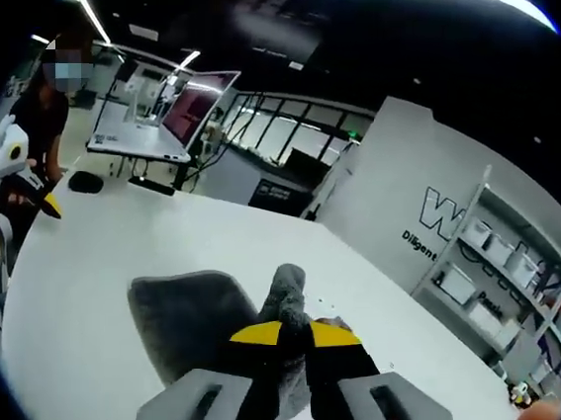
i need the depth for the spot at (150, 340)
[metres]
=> Somewhere near 0.17 m.
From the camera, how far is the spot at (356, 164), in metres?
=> Its depth is about 2.71 m.
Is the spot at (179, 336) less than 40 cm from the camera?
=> yes
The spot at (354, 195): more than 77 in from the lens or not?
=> yes
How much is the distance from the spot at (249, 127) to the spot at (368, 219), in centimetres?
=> roughly 456 cm
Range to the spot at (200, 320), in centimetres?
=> Somewhere near 22 cm.
